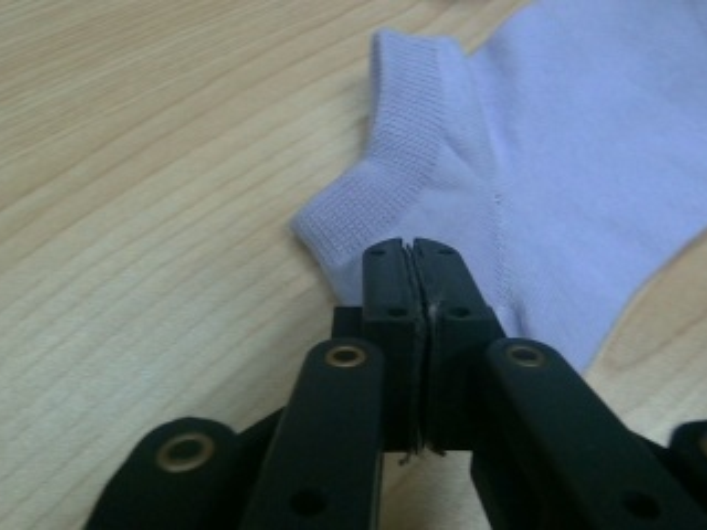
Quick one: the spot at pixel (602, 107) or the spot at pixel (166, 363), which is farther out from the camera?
The spot at pixel (602, 107)

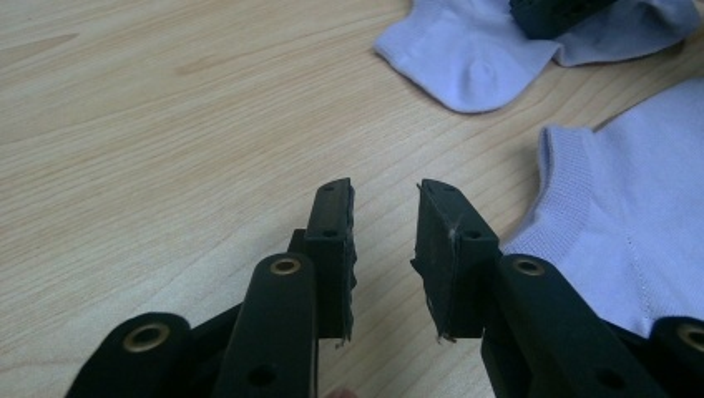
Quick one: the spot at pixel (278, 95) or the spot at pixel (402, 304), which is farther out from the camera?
The spot at pixel (278, 95)

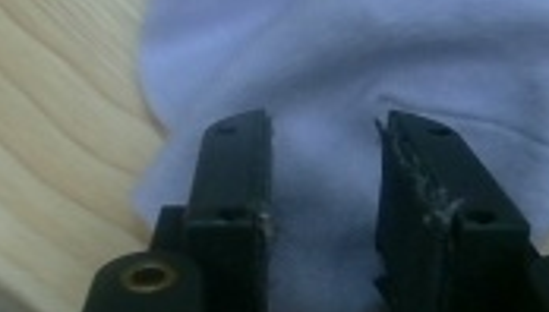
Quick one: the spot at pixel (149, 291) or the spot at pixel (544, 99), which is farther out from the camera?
The spot at pixel (544, 99)

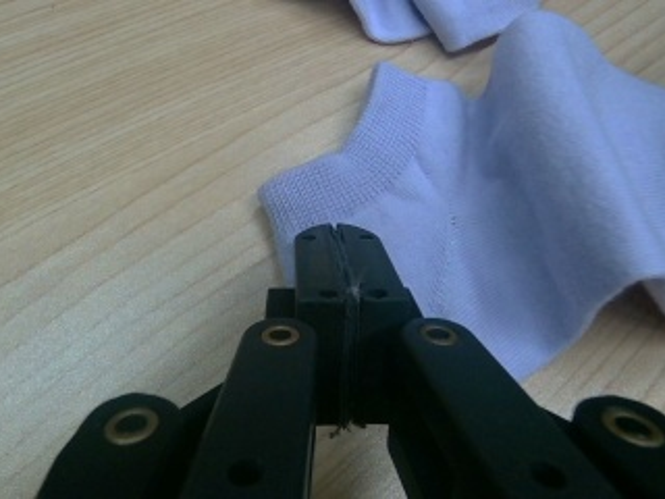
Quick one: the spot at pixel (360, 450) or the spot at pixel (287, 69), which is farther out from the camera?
The spot at pixel (287, 69)

